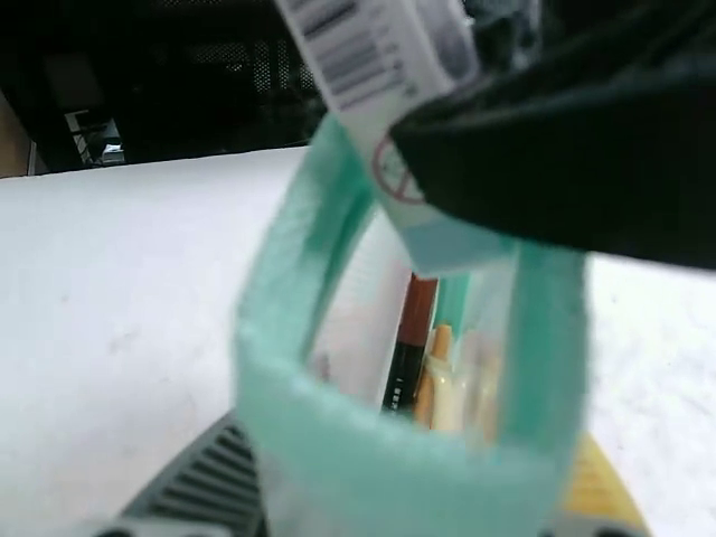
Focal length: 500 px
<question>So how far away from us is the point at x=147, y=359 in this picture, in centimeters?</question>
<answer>30.1 cm</answer>
